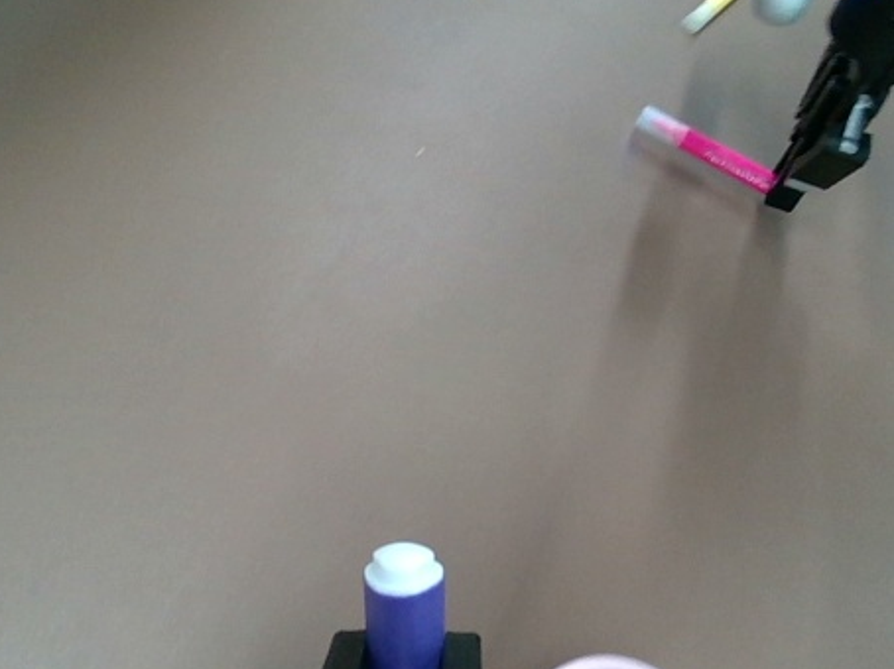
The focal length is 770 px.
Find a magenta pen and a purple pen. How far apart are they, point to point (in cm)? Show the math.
Magenta pen: at (656, 124), depth: about 55.2 cm
Purple pen: at (402, 573), depth: about 14.5 cm
Difference in the image plane: about 27.7 cm
Depth difference = 55.2 - 14.5 = 40.7 cm
Straight-line distance = sqrt(difference in the image plane^2 + depth difference^2) = sqrt(27.7^2 + 40.7^2) = 49.2 cm
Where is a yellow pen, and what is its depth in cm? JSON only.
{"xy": [702, 22], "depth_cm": 64.2}
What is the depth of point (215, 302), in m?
0.380
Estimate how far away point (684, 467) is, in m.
0.438
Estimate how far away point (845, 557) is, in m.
0.450
